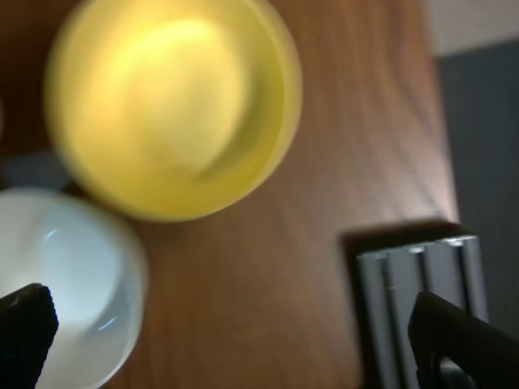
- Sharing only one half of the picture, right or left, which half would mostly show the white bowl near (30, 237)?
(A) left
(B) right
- (A)
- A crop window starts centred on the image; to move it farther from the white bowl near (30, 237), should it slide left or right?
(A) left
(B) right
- (B)
